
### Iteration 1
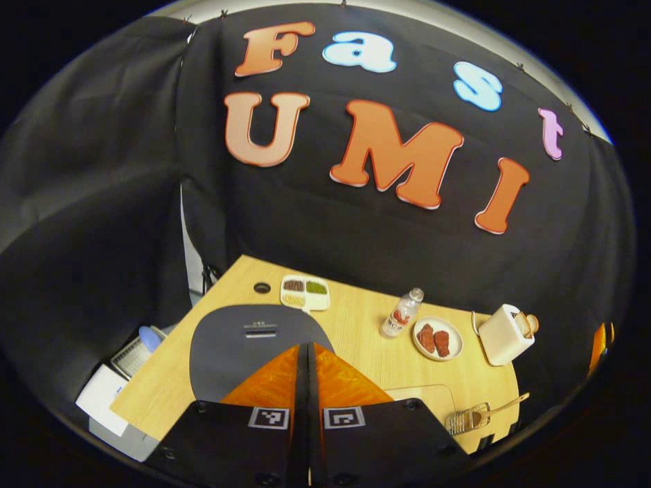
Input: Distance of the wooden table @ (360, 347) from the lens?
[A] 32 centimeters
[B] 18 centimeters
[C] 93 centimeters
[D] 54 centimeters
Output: [D]
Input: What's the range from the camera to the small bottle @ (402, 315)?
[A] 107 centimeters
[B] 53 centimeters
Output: [B]
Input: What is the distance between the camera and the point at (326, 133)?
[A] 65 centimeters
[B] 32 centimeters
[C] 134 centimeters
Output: [A]

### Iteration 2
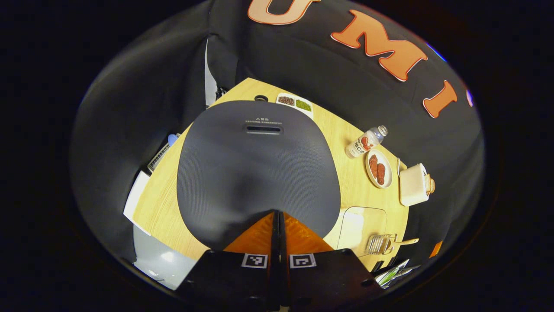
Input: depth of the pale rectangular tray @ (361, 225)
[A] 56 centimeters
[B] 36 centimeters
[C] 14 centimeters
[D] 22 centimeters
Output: [B]
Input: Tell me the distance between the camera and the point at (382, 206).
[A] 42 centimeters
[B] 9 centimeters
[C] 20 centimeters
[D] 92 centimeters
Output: [A]
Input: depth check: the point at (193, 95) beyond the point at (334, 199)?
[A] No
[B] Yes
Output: [B]

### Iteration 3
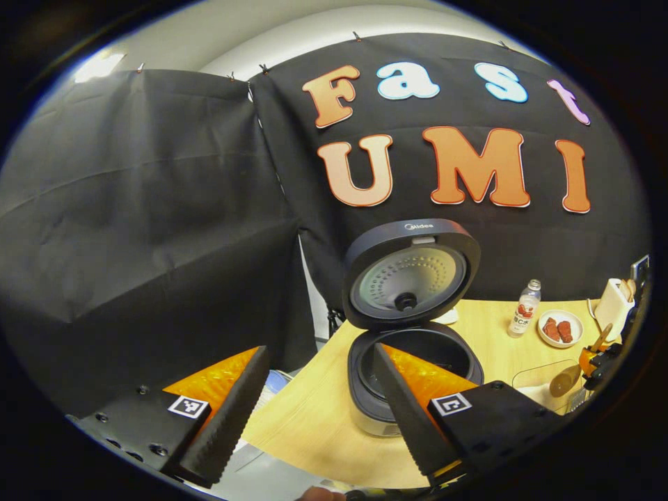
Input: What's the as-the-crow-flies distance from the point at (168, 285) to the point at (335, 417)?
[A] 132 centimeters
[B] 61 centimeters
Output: [B]
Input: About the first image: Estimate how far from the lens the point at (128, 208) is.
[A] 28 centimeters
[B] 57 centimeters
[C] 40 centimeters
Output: [B]
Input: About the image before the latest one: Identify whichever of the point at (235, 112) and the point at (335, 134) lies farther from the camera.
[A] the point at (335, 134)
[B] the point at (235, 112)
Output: [A]
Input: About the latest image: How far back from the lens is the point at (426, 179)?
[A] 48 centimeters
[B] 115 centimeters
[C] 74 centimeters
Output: [C]
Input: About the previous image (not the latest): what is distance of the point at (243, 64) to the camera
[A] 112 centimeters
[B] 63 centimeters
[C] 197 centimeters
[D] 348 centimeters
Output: [B]
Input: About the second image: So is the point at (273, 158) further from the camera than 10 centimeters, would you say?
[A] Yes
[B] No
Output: [A]
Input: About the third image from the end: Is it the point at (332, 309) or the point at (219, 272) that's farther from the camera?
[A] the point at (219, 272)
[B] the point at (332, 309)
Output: [A]
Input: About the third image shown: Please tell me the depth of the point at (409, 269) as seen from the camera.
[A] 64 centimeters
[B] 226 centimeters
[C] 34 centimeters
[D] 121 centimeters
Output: [C]
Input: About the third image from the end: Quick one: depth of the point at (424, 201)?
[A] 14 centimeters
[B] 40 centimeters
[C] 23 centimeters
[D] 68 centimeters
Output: [D]
